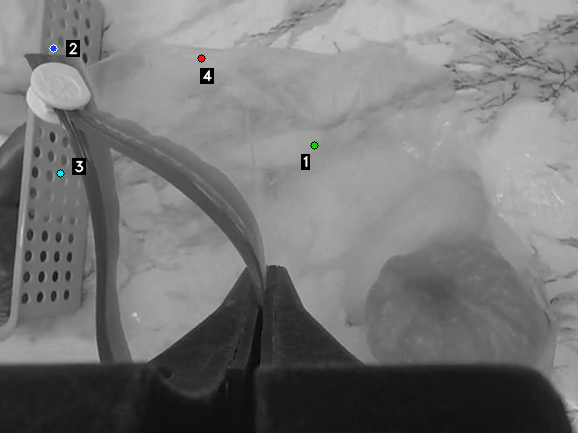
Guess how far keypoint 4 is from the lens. In camera coordinates, keypoint 4 has a depth of 41.1 centimeters.
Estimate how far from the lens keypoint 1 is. The distance from the camera to keypoint 1 is 38.0 centimeters.
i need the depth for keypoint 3 Keypoint 3 sits 37.9 centimeters from the camera.
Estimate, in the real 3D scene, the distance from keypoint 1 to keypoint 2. The distance from keypoint 1 to keypoint 2 is 20.7 centimeters.
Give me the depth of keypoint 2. Keypoint 2 has a depth from the camera of 36.9 centimeters.
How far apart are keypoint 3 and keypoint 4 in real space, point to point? The straight-line distance between keypoint 3 and keypoint 4 is 14.4 centimeters.
